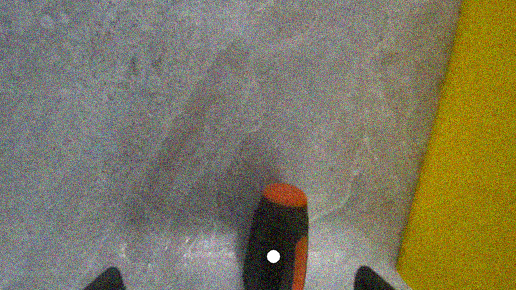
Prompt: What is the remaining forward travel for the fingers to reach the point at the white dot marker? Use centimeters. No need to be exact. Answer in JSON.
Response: {"answer_cm": 2}

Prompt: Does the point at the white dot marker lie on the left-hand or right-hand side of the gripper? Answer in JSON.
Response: {"answer": "right"}

